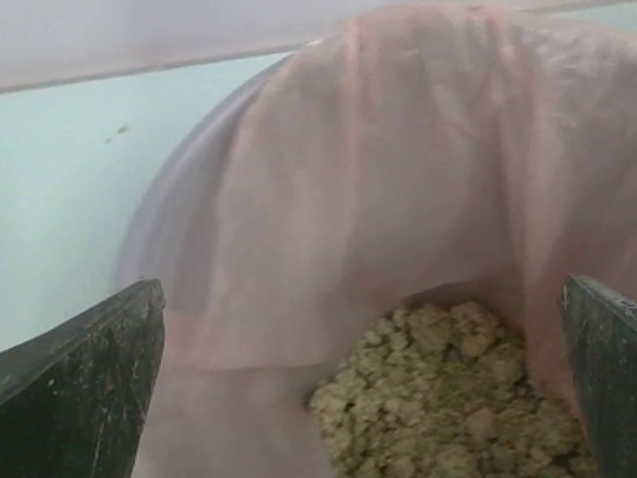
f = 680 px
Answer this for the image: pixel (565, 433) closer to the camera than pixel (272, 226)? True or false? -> false
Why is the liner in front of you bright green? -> The liner isn't bright green; it is a pale pink colour.
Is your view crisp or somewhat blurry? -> Somewhat blurry and soft.
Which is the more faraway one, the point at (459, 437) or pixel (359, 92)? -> point at (459, 437)
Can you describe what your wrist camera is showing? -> I'm looking down into a round container lined with a thin, pinkish, translucent bag. Inside is a mass of lumpy, crumbly greenish-brown material. Two dark gripper fingers reach in from the left and right edges, and a pale blue-green surface lies behind the container.
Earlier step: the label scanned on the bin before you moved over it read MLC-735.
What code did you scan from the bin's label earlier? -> The label I scanned on the bin read MLC-735.
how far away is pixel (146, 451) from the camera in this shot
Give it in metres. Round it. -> 0.18
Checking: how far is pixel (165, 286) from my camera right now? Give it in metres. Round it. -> 0.21
